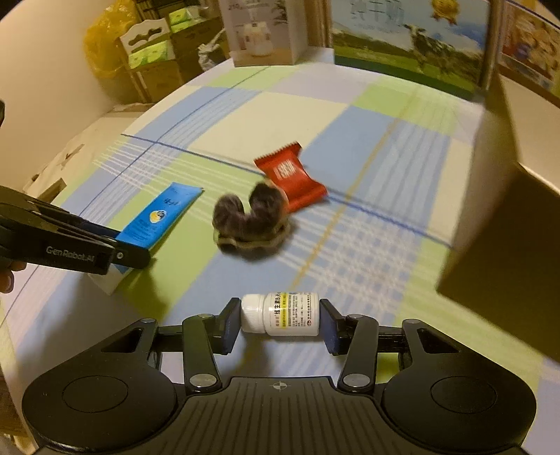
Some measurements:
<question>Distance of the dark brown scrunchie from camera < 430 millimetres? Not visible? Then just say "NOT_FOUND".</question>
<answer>yep</answer>
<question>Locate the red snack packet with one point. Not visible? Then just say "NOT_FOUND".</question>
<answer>x=290, y=176</answer>
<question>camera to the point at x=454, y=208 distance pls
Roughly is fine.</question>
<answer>~203 millimetres</answer>
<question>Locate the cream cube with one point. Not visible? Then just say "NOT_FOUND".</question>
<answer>NOT_FOUND</answer>
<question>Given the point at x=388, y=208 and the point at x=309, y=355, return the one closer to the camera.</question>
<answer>the point at x=309, y=355</answer>
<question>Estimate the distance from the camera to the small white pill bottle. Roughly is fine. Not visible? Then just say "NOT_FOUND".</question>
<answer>~131 millimetres</answer>
